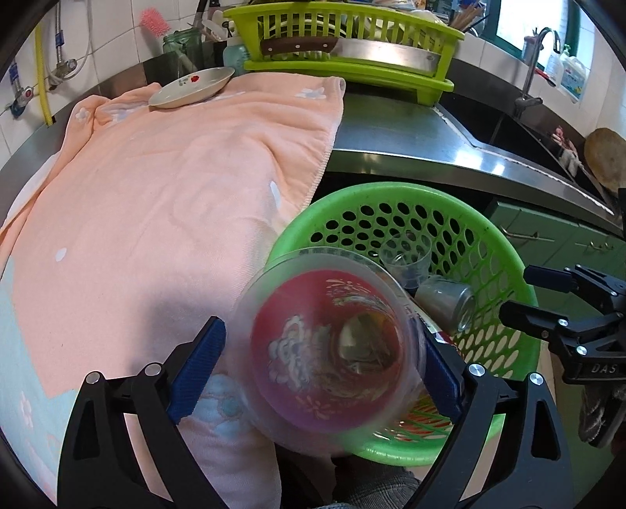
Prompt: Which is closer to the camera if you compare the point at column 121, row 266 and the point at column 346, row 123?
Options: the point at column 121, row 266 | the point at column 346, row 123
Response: the point at column 121, row 266

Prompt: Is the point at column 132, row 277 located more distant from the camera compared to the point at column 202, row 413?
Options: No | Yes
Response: Yes

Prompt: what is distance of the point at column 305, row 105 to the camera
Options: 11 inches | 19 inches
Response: 11 inches

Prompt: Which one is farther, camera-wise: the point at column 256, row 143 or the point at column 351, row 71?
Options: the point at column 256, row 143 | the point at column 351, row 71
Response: the point at column 351, row 71

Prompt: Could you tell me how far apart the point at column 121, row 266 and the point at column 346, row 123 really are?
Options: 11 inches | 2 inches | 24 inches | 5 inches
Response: 11 inches

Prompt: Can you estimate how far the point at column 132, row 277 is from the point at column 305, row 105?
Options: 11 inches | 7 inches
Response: 11 inches

